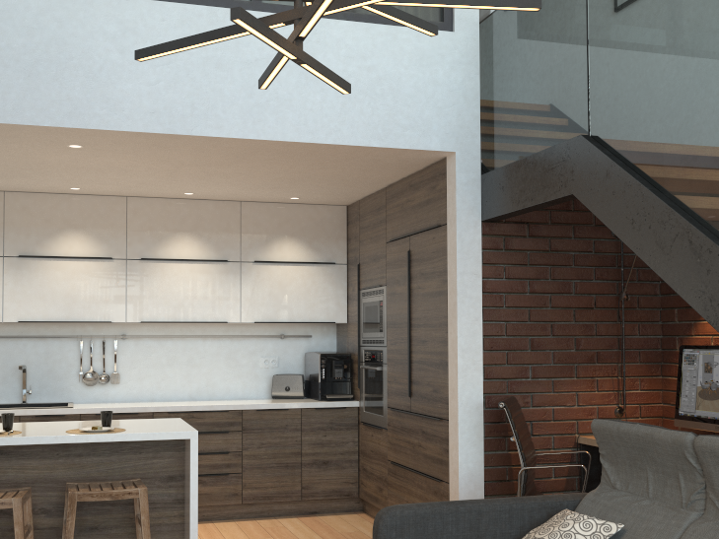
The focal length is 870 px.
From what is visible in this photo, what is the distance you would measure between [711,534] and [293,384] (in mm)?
4301

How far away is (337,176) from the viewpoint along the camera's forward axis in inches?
229

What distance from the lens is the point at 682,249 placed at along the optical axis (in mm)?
3426

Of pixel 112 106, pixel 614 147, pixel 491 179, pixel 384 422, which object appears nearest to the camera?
pixel 614 147

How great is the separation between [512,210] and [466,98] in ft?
2.64

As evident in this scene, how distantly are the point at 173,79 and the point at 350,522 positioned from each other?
11.1ft

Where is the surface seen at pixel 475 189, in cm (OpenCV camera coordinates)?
(67, -46, 510)

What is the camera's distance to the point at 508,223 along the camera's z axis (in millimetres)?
5154

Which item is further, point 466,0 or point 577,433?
point 577,433

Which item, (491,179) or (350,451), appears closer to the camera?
(491,179)

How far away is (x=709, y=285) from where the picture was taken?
3.27 meters

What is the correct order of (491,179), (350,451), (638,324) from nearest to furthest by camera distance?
(491,179) → (638,324) → (350,451)

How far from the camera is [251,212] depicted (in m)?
6.80

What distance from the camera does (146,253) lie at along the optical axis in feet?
21.4

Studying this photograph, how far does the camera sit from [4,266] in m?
6.20

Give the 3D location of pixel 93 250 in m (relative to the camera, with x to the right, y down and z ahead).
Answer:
(-1.96, -0.14, 6.40)

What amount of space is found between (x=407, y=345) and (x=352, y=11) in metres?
2.10

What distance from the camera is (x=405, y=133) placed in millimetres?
4989

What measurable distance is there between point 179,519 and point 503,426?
190 centimetres

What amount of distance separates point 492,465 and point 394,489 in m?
1.11

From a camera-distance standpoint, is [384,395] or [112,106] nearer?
[112,106]

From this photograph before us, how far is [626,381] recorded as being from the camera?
5.32 meters

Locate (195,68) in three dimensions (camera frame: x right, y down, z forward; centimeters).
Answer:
(-87, -106, 464)
